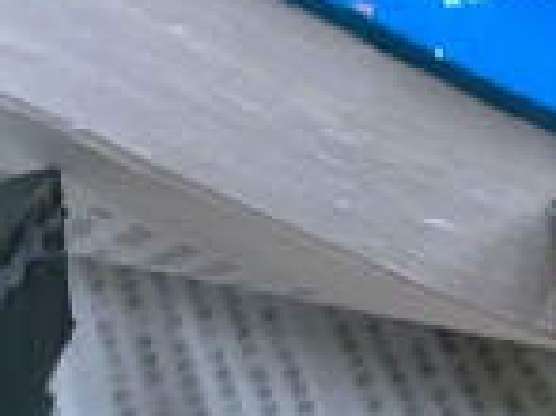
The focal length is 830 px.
Ranking the point at x=172, y=183 and the point at x=134, y=342 by depth, the farther comes out as the point at x=134, y=342.
From where the picture was taken, the point at x=436, y=300 is about 13 centimetres away.
The nearer to the camera, of the point at x=380, y=372 and the point at x=410, y=111, is the point at x=410, y=111.
distance from the point at x=172, y=183 to the point at x=156, y=372 is roughly 7 centimetres
